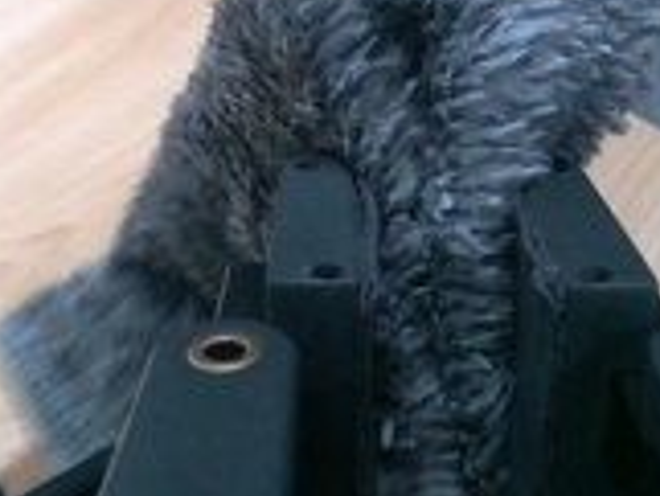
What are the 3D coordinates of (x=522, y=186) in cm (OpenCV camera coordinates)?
(2.2, -0.7, 10.2)

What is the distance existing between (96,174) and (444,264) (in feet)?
0.954

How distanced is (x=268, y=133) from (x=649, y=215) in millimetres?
288

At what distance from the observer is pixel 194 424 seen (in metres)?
0.069

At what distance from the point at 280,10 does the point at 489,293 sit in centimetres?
4.9

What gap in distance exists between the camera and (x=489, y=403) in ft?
0.325

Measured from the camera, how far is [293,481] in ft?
0.209

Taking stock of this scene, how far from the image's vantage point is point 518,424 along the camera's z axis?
9.5 cm

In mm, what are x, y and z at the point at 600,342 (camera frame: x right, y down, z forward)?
(26, 9, 83)

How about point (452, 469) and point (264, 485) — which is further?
point (452, 469)

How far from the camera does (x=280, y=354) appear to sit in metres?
0.077

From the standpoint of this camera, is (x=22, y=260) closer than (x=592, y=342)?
No

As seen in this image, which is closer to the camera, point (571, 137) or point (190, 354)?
point (190, 354)

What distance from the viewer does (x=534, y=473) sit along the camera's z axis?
0.088 m

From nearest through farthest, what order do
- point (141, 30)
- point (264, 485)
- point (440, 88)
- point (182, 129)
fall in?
point (264, 485), point (440, 88), point (182, 129), point (141, 30)

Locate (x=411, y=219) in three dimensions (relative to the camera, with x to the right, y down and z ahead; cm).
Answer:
(1.0, -0.3, 10.2)

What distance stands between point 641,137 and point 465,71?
33.1 centimetres

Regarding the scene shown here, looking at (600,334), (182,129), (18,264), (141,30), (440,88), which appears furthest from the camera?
(141,30)

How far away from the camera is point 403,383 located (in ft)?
0.332

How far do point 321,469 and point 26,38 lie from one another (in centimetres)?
37.9

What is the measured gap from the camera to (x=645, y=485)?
7.8 cm

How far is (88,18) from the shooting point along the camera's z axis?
434 millimetres
